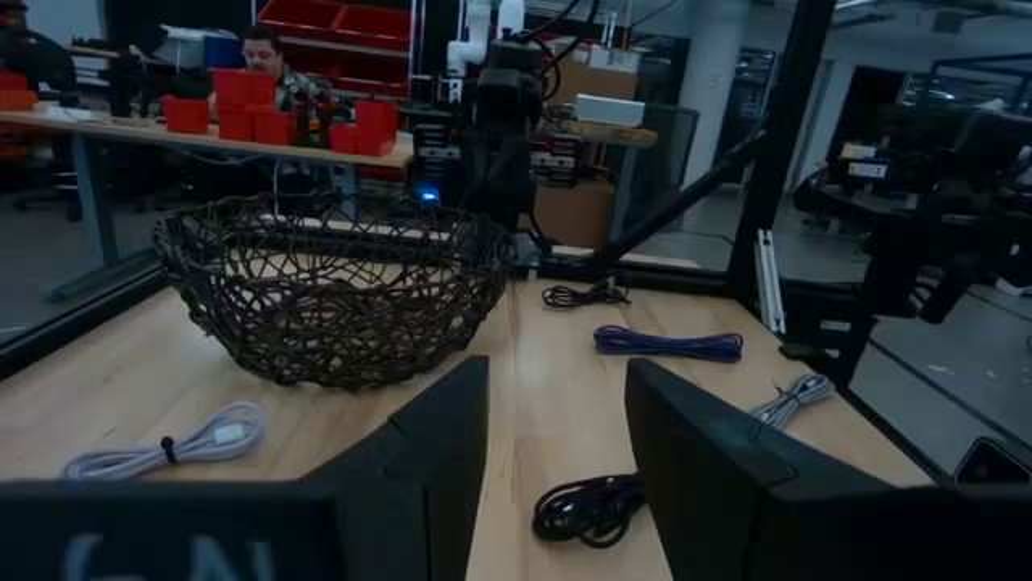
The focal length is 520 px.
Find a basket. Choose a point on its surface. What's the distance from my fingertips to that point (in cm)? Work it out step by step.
Where the fingertips would meet: pixel (568, 387), depth ≈ 11.0 cm
Basket: pixel (339, 299), depth ≈ 35.7 cm
Forward = object depth - fingertip depth = 35.7 - 11.0 = 24.7 cm
Right of the fingertips ≈ -13.4 cm
Down from the fingertips ≈ -1.6 cm
Straight-line distance = √(forward² + right² + down²) = √(24.7² + (-13.4)² + (-1.6)²) = 28.1 cm
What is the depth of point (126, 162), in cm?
331.1
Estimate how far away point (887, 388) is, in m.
2.363
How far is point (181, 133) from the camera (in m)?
2.003
